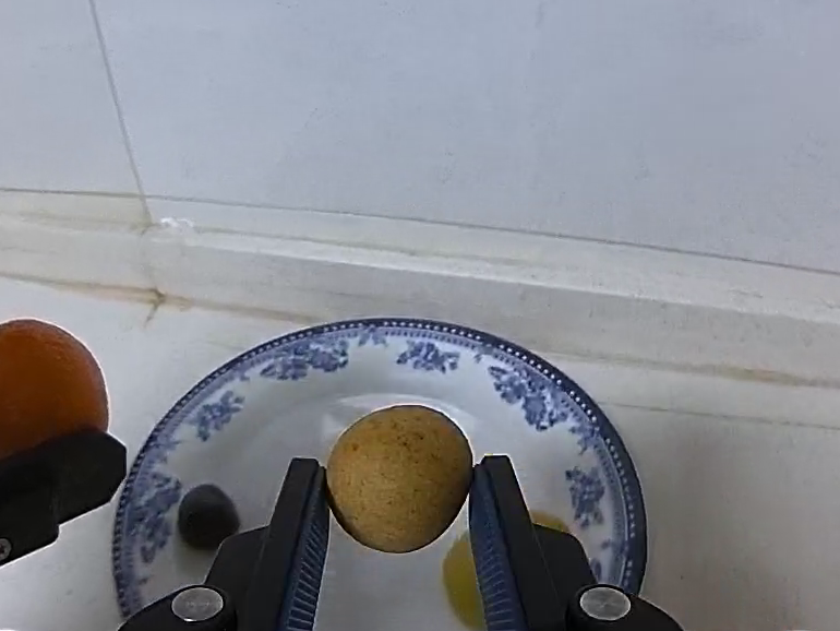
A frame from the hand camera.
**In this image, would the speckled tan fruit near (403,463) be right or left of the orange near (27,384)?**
Right

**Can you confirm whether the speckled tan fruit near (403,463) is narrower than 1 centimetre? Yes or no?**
No

